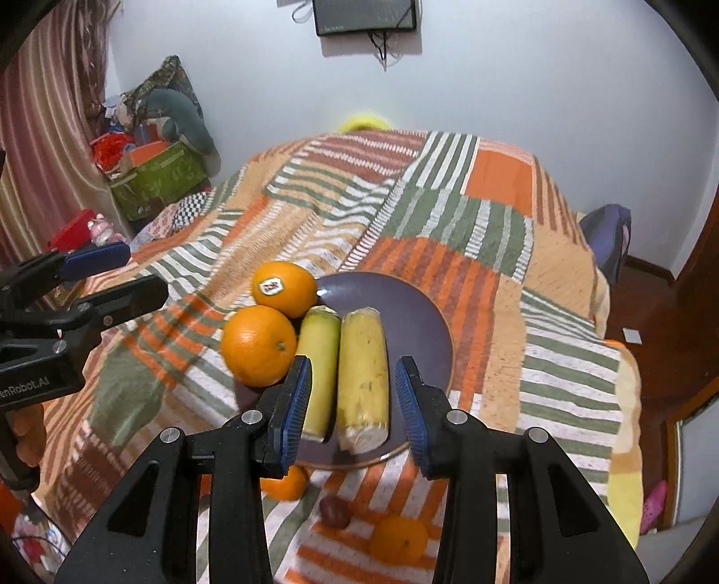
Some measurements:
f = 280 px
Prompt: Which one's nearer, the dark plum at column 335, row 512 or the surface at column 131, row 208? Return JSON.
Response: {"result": "dark plum at column 335, row 512"}

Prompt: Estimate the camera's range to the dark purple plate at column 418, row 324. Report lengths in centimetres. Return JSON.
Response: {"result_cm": 23.5}

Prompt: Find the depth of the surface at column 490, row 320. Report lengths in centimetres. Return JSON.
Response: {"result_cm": 24.8}

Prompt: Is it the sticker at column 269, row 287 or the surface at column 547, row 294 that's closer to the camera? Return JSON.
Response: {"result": "sticker at column 269, row 287"}

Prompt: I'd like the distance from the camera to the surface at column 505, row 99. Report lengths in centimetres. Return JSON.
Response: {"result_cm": 77.7}

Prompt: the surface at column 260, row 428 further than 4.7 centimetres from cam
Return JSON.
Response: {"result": true}

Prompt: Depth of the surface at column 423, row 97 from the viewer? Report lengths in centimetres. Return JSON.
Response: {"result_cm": 89.6}

